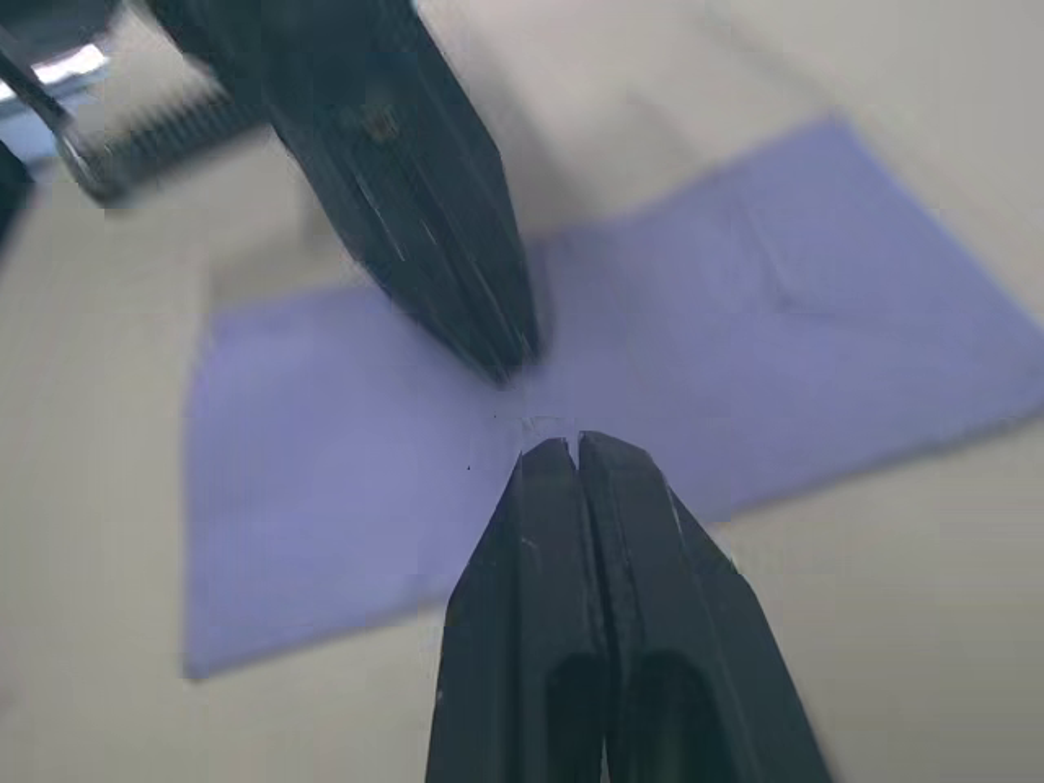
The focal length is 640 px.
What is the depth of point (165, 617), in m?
0.107
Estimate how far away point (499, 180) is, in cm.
11.7
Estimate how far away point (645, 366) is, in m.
0.115
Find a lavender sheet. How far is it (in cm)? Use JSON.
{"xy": [780, 330], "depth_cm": 11.2}
